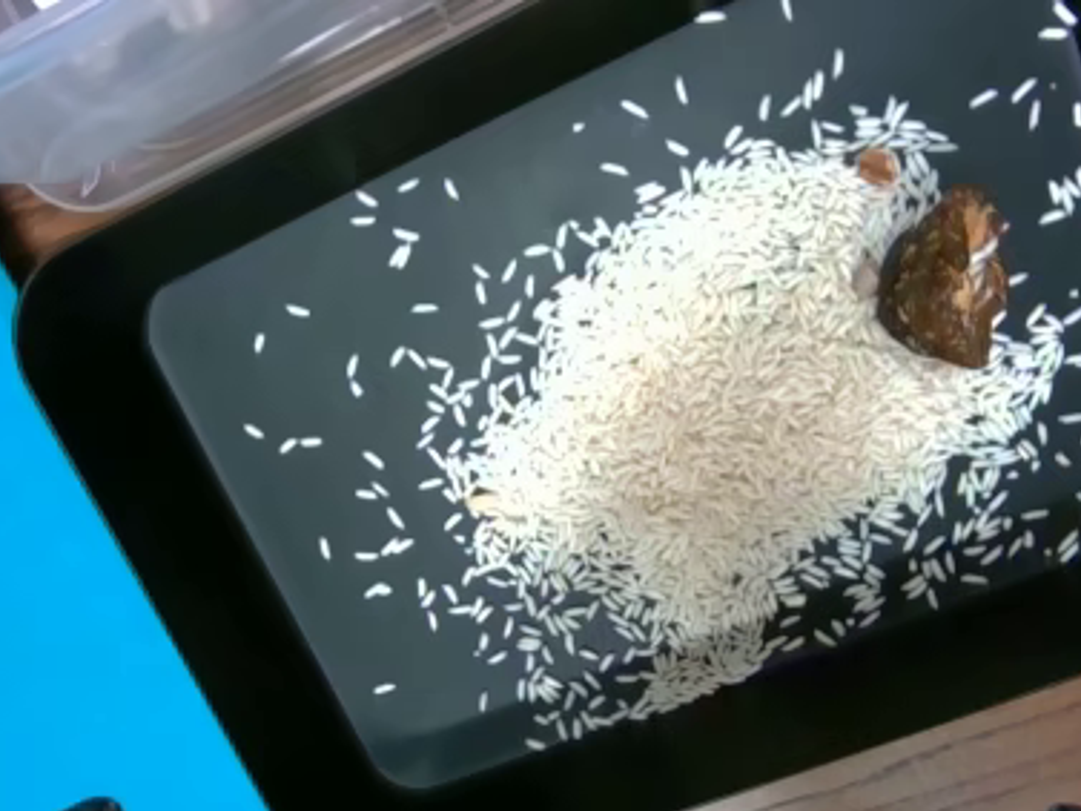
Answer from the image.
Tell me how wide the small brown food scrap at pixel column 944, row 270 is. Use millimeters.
roughly 29 mm
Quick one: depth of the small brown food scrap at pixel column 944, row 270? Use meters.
roughly 0.202 m
